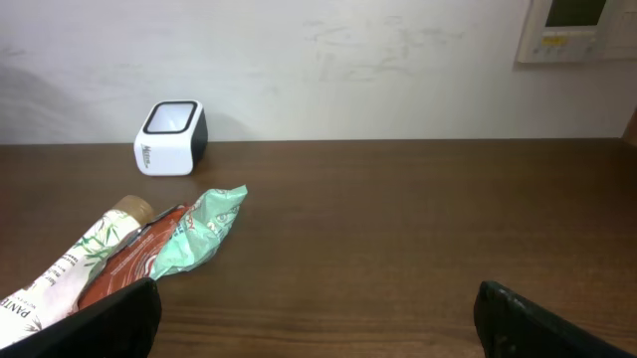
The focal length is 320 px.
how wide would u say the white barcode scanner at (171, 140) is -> Around 11.4 cm
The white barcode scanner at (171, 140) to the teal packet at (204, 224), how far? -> Around 22.5 cm
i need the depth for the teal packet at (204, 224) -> Around 32.8 cm
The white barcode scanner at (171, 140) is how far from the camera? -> Around 49.5 cm
